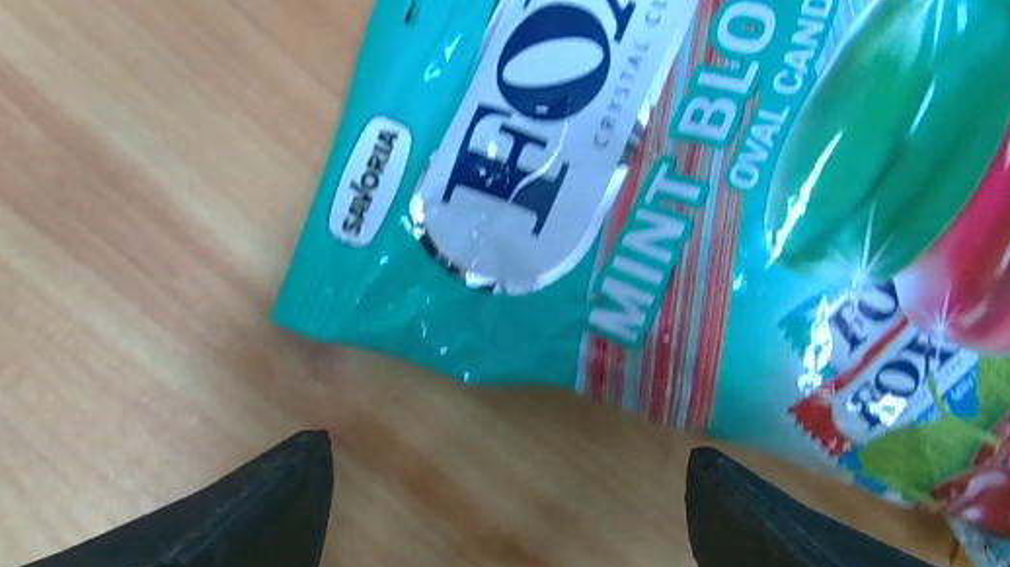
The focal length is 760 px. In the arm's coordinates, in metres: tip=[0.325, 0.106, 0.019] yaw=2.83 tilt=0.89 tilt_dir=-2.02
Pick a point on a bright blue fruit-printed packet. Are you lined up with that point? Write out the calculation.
Bright blue fruit-printed packet: pixel (751, 168)
Where the gripper would land if lowered vertically: (499, 455)
Error right in the image ≈ 0.037 m
Error up in the image ≈ 0.052 m
Image right, in the arm's axes = (cos(yaw), sin(yaw)) = (cos(2.83), sin(2.83)) = (-0.952, 0.307)
Image up, in the arm's axes = (-sin(yaw), cos(yaw)) = (-0.307, -0.952)
Move = error right · image right + error up · image up = 0.037 · (-0.952, 0.307) + 0.052 · (-0.307, -0.952) = (-0.051, -0.038) m
Goal = tip + move = (0.325, 0.106) + (-0.051, -0.038) = (0.274, 0.068) m
Distance to move = √((-0.051)² + (-0.038)²) = 0.064 m
Lined up (within 0.02 m)? 0.064 ≥ 0.02, so no
